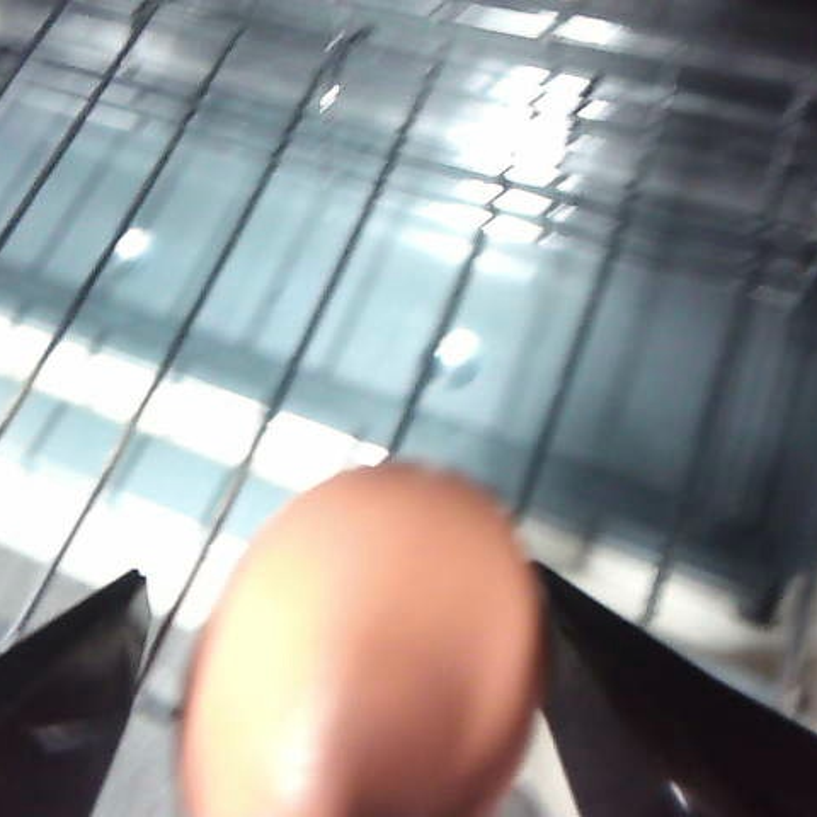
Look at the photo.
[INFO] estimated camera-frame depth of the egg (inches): 3.4
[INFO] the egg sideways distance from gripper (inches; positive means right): 0.1
